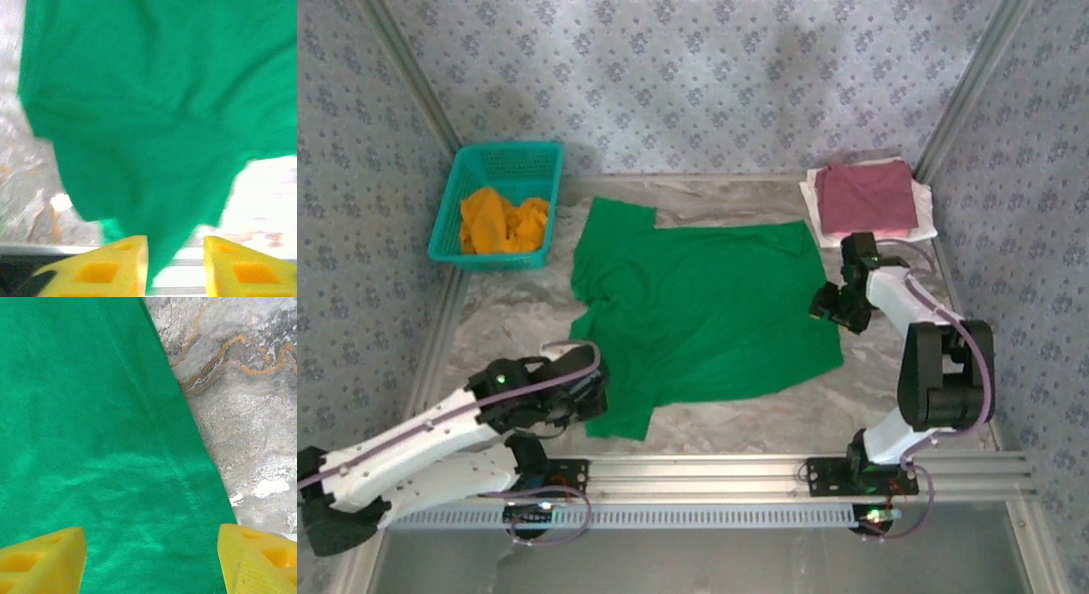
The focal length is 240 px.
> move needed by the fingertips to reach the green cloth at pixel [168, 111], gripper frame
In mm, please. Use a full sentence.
To land the fingertips on the green cloth at pixel [168, 111], translate the gripper 0mm to the right, 14mm up and 122mm forward.
